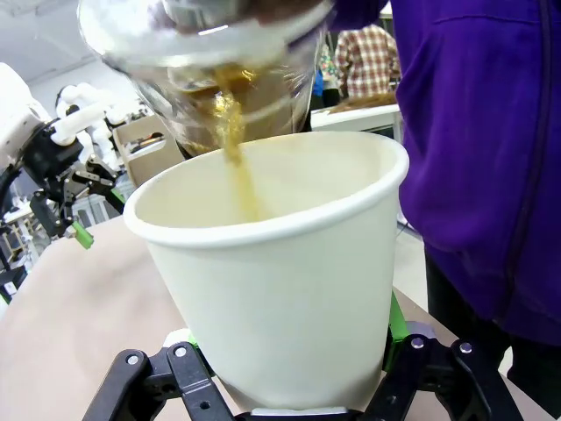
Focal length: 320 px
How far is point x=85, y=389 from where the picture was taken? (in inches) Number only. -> 10.0
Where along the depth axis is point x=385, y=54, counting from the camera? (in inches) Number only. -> 83.1
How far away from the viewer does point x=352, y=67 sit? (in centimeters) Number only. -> 213.9
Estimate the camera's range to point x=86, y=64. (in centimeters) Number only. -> 446.4
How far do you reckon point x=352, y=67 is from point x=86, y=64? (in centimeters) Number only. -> 488.4
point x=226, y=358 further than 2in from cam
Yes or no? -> Yes.
